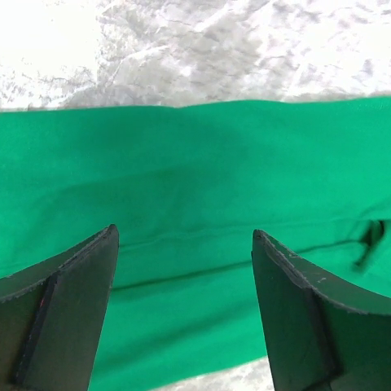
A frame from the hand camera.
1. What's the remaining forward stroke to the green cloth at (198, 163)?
3.1 inches.
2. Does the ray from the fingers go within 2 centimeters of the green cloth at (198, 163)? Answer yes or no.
No.
